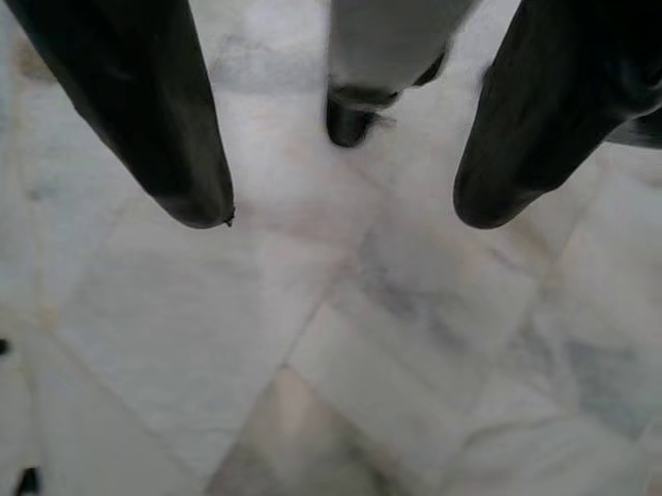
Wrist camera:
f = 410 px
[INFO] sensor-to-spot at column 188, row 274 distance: 606 millimeters
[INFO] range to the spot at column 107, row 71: 68 millimeters
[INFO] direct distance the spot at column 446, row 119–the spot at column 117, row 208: 499 millimeters
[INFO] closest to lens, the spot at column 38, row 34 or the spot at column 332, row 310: The spot at column 38, row 34
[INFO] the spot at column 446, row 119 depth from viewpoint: 608 millimeters
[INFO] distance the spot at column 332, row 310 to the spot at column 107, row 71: 564 millimeters
